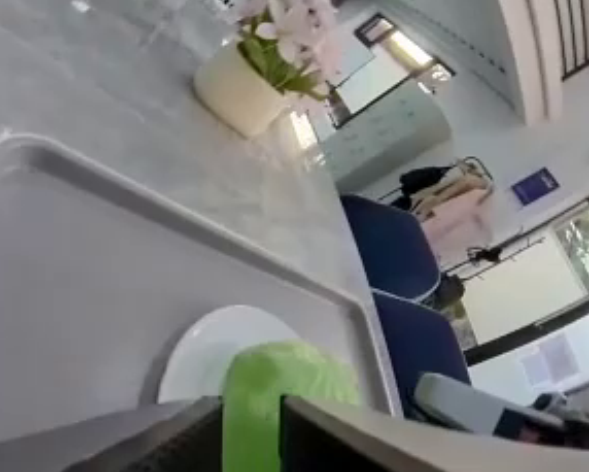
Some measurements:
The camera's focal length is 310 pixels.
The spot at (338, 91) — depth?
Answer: ~5.320m
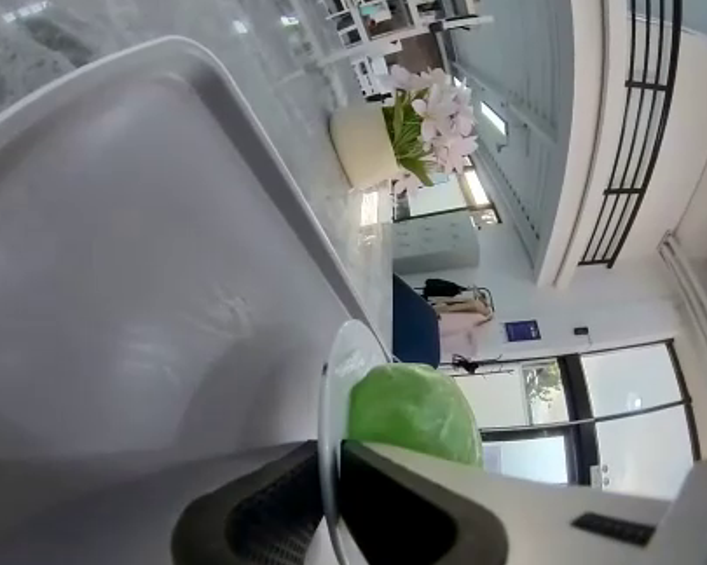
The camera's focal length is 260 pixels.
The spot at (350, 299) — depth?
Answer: ~0.246m
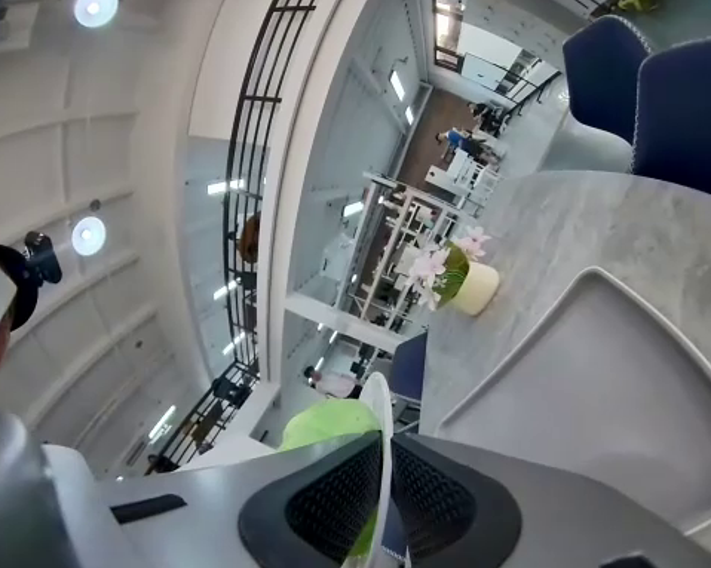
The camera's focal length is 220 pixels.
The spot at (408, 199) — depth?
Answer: ~2.435m
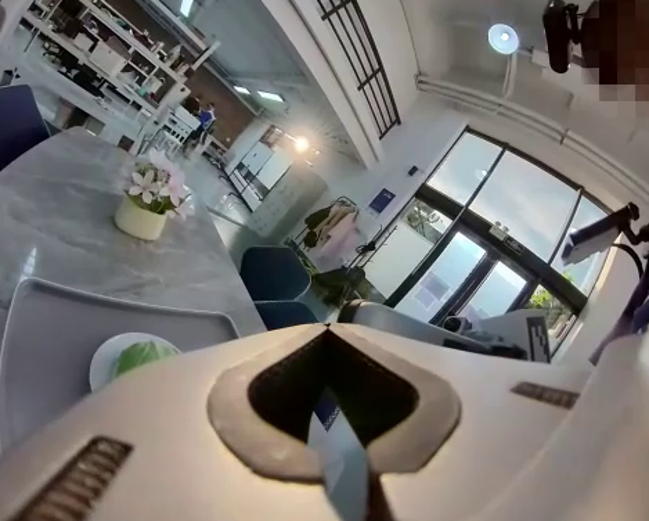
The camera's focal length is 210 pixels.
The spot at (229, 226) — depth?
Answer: ~3.468m
